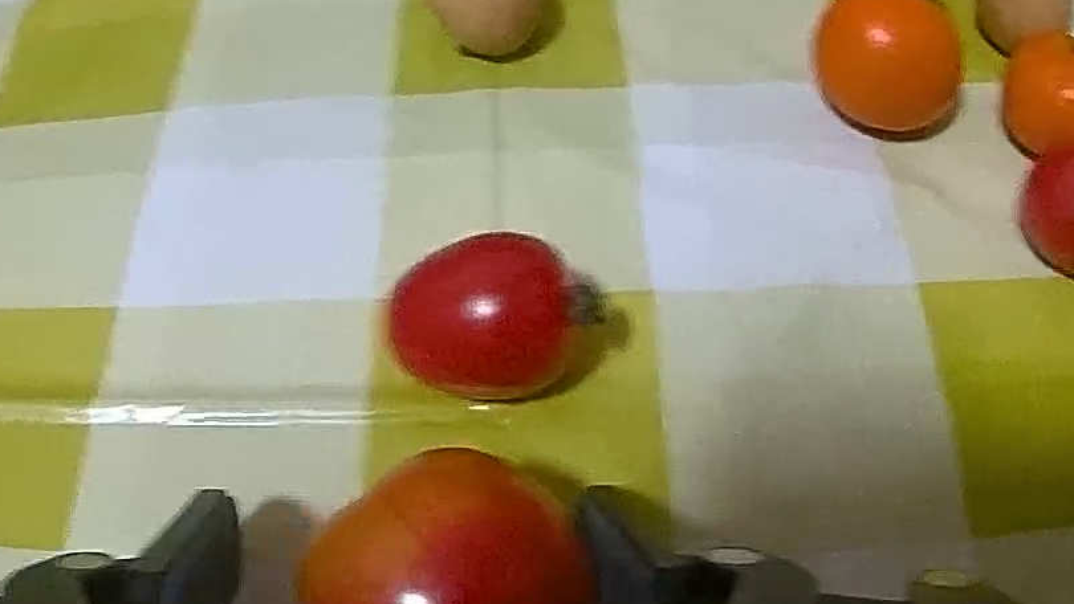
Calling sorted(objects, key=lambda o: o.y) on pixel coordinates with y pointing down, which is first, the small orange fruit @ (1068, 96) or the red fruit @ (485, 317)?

the small orange fruit

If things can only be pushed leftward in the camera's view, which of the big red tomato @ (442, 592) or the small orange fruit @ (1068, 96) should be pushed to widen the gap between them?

the big red tomato

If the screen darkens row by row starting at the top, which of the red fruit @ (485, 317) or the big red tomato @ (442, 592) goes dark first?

the red fruit

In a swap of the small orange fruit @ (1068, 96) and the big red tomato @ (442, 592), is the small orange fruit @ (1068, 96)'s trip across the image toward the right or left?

left

